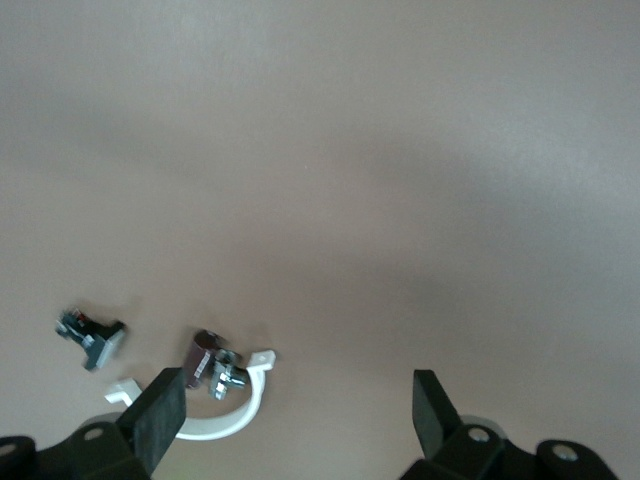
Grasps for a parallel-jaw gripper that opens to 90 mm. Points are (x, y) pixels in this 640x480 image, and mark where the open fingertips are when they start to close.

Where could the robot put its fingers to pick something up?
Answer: [[95, 387], [152, 384]]

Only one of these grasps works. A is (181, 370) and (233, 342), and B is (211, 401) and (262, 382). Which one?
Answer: A

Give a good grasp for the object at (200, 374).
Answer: [[186, 374], [238, 350]]

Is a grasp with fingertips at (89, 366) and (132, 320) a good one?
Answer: Yes

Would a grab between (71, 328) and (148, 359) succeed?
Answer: No

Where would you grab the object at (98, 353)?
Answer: [[52, 323], [127, 346]]

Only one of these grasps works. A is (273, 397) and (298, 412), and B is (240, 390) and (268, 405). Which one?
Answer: B

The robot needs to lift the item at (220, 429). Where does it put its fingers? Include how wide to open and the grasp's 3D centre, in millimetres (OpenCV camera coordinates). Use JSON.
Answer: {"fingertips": [[239, 397], [262, 411]], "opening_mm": 33, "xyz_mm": [-85, 190, 458]}

